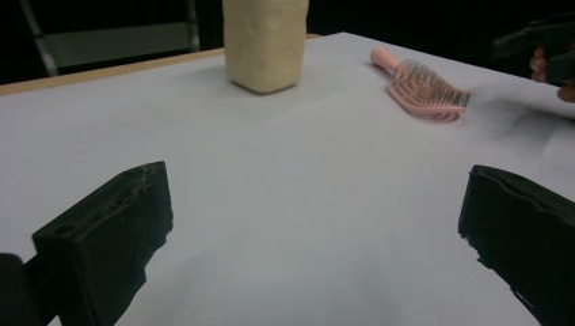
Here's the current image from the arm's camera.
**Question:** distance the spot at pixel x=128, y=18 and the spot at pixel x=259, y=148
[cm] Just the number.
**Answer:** 183.7

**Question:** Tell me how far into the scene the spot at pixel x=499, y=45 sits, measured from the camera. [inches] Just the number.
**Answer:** 13.8

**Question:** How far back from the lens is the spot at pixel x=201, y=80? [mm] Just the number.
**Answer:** 399

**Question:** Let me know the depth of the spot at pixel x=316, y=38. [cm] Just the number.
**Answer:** 63.3

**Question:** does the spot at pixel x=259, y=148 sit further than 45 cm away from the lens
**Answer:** No.

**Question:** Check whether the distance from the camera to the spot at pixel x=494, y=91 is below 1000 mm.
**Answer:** Yes.

